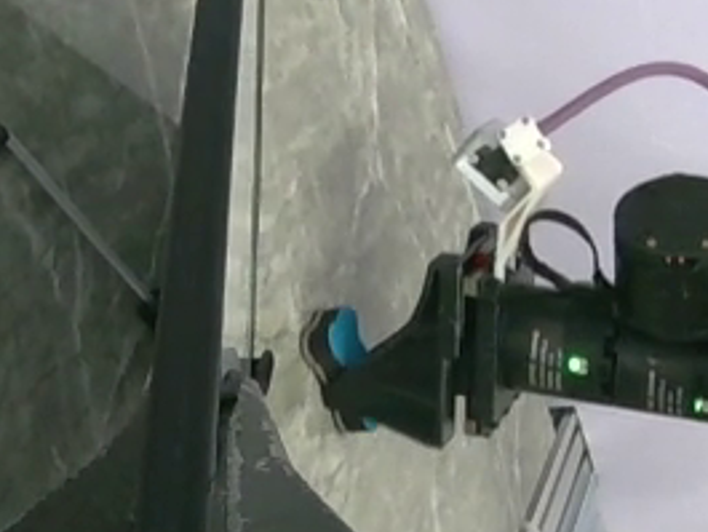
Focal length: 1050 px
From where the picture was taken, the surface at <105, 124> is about 45.9 centimetres away.
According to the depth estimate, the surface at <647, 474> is 101.9 centimetres from the camera.
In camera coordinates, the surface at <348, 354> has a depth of 59.1 centimetres.
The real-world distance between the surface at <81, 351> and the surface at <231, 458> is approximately 33.3 centimetres.
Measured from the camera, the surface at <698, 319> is 47.9 centimetres away.
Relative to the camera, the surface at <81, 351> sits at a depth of 42.3 centimetres.
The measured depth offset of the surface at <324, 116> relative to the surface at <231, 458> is 54.3 centimetres.
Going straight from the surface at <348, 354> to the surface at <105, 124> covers 20.4 centimetres.
